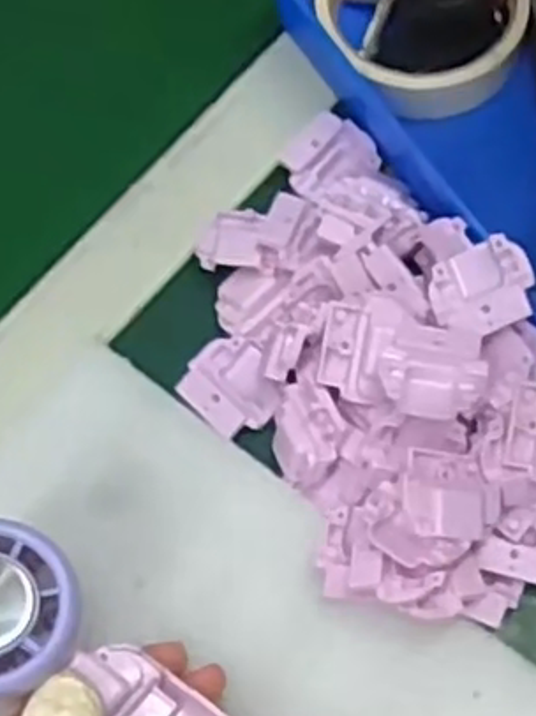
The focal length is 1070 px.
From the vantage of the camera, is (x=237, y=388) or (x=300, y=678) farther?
(x=237, y=388)

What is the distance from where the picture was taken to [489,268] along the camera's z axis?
393 mm

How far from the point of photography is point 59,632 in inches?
13.09

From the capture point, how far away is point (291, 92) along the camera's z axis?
0.49m

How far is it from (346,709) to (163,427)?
129 millimetres

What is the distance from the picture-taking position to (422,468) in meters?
0.38

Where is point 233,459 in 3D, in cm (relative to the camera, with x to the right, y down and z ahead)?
(-1.3, 3.9, 40.9)

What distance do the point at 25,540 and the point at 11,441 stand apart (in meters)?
0.09

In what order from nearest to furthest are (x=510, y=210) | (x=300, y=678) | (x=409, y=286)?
(x=300, y=678), (x=409, y=286), (x=510, y=210)

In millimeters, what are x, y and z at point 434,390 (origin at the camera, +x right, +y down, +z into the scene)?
(59, 11, 375)

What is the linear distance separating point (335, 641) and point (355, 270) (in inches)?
5.57

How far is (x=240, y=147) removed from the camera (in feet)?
1.57

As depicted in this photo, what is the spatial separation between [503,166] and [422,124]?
0.129 ft

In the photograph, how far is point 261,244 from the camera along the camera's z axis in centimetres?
43.9

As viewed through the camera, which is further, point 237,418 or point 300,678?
point 237,418

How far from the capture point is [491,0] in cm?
46.0

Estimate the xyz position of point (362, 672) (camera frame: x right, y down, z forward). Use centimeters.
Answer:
(3.3, 11.1, 36.7)

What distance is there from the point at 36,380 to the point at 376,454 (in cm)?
14.4

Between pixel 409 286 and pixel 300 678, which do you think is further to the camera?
pixel 409 286

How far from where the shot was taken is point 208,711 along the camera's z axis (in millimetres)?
349

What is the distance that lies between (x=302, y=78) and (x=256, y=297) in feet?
0.37

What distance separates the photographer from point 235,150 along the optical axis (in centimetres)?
47.7

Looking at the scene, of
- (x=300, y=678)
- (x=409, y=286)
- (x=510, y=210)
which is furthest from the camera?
(x=510, y=210)
